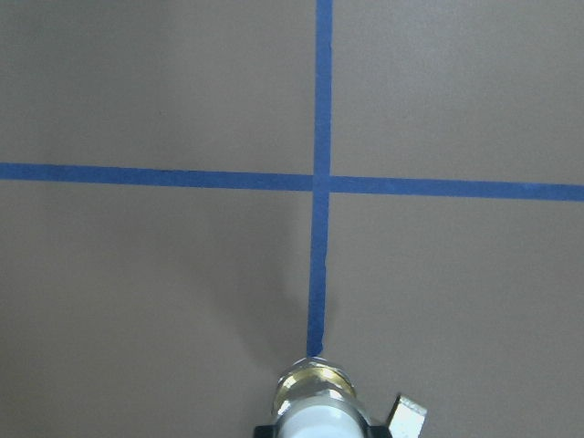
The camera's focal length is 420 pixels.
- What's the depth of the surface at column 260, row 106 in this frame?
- 0.253 meters
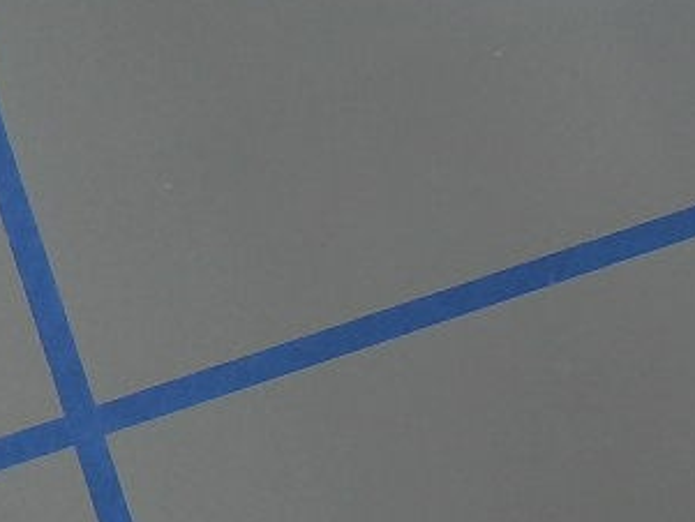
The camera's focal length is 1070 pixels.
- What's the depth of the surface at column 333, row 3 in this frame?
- 0.373 meters
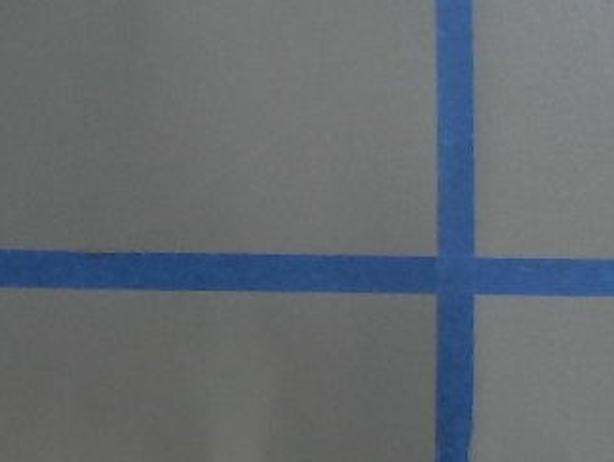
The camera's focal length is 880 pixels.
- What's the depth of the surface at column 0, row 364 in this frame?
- 0.240 meters
